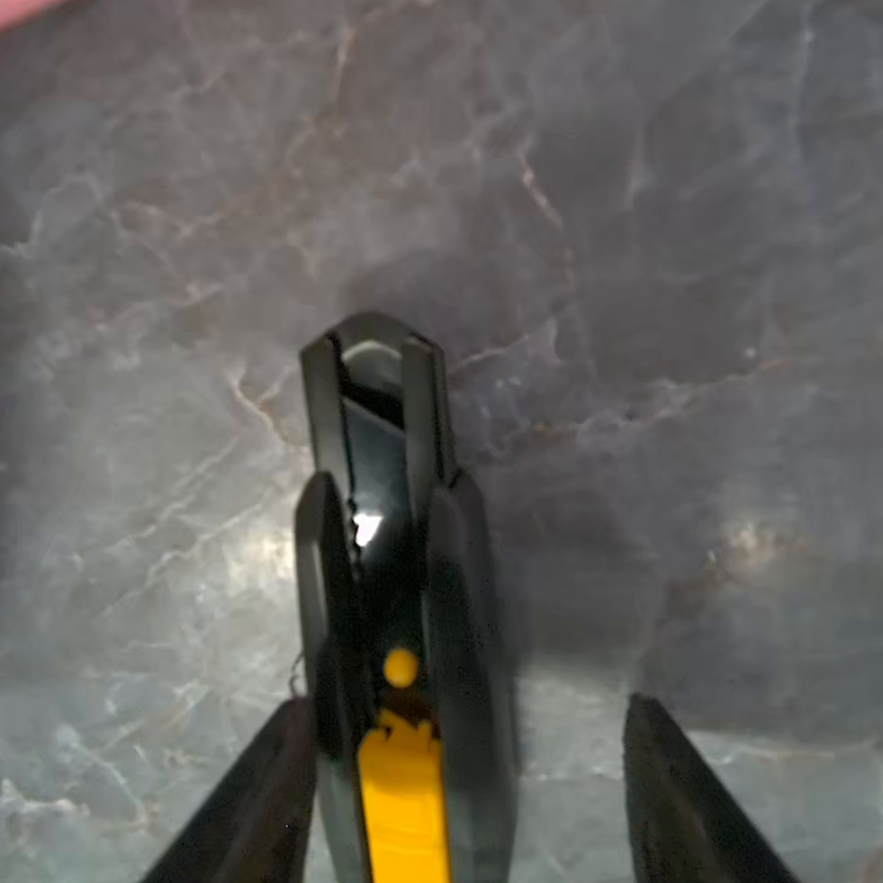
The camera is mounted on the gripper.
- What vertical jog, in the gripper's frame, puts the fingertips in line with the art knife at column 400, row 582?
Options: down: 1 inch | up: 1 inch
- up: 1 inch
- I need to center on the art knife at column 400, row 582. Shift left or right?
Options: left | right
- left
